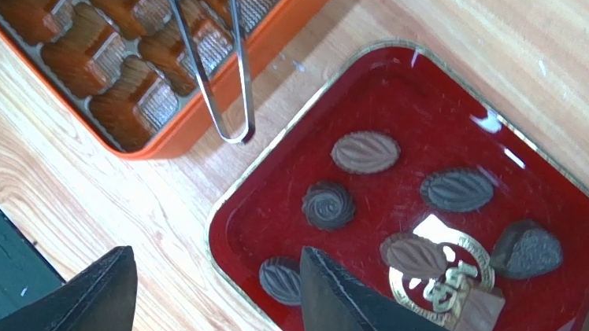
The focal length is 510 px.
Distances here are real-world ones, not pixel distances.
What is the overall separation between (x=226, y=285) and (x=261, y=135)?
0.319 ft

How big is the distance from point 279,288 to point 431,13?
0.17 meters

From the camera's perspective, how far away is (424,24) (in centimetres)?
29.9

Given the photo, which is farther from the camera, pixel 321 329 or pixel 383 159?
pixel 383 159

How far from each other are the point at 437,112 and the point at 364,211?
67 mm

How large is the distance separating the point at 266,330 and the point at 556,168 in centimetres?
18.3

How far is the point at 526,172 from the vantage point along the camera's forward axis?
0.29 m

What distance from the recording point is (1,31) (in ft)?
0.90

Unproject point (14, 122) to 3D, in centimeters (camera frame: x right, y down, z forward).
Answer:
(-19.5, -3.1, 33.1)

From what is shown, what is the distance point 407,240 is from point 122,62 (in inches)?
7.24

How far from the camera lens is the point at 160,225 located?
12.61 inches

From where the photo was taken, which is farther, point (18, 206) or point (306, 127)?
point (18, 206)

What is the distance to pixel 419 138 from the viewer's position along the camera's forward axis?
0.981 feet

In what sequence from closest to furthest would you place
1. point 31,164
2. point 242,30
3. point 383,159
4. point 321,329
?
1. point 321,329
2. point 242,30
3. point 383,159
4. point 31,164

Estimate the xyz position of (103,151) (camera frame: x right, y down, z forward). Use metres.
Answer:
(-0.127, -0.010, 0.323)

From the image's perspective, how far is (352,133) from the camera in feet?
0.99

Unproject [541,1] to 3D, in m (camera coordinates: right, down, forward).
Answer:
(0.127, -0.085, 0.293)

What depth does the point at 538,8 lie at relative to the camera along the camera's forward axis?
0.29 metres

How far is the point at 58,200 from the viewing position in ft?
1.08

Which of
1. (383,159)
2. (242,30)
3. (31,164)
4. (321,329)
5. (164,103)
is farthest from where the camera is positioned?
(31,164)

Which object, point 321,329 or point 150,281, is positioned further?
point 150,281

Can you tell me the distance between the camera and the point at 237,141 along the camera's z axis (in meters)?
0.30

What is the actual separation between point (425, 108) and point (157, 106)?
15.7 cm
